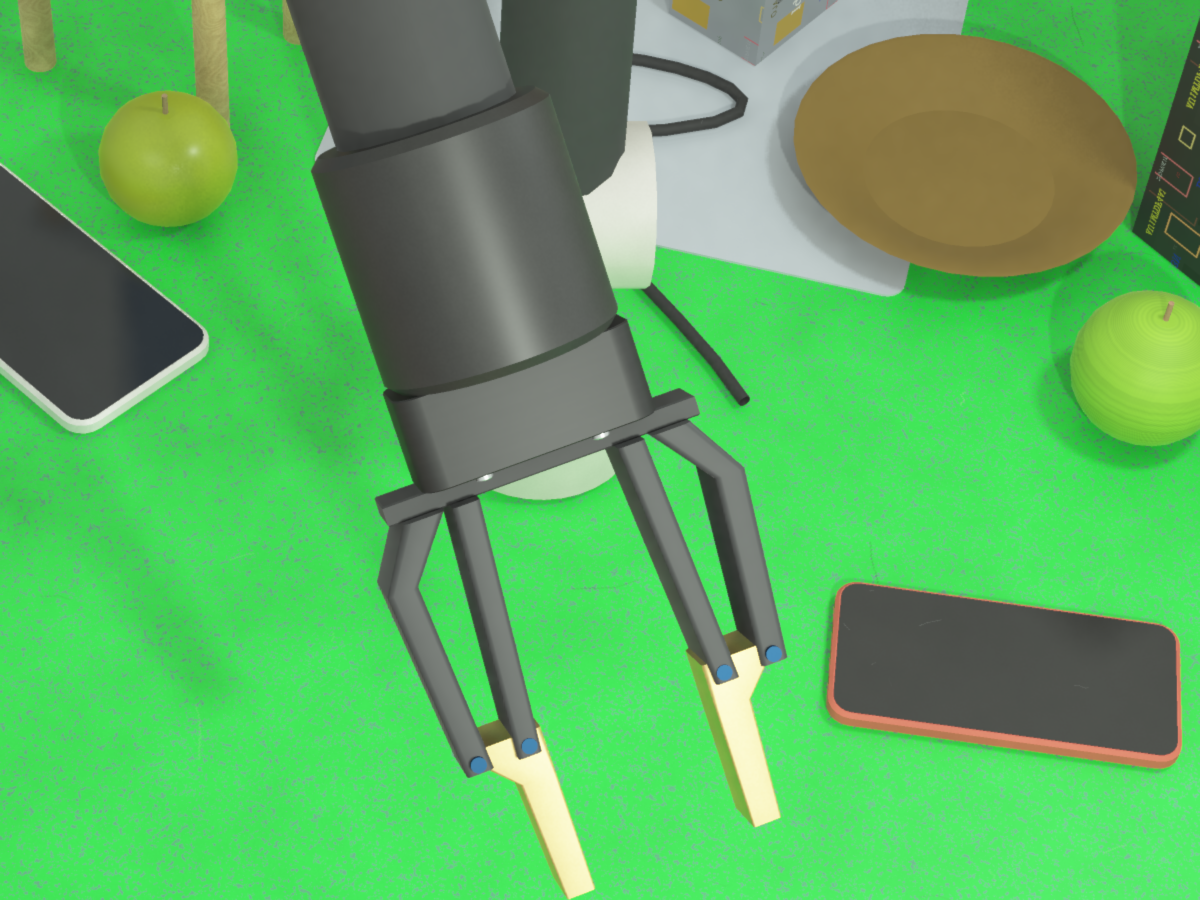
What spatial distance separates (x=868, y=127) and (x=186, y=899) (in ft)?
1.679

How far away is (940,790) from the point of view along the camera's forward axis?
3.591 feet

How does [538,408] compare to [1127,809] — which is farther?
[1127,809]

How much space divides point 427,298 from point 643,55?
24.98 inches

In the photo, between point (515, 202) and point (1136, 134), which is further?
point (1136, 134)

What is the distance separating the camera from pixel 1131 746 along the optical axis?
110.5 centimetres

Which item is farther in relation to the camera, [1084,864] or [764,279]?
[764,279]

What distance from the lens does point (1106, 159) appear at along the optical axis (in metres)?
1.306

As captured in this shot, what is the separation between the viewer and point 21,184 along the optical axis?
1.256m

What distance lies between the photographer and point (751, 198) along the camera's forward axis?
1295 mm

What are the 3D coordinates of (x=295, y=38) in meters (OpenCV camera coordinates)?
(-0.146, -0.197, 1.338)

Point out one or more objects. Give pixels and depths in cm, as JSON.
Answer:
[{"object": "plate", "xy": [965, 155], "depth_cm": 131.8}]

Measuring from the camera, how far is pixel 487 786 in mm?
1080

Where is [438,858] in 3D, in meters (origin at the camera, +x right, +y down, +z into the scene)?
(-0.061, 0.155, 1.058)

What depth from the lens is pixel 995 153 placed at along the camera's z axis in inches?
51.99

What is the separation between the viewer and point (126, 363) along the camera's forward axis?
119.3 cm

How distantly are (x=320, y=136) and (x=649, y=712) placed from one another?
0.351m

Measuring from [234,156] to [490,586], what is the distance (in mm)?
525
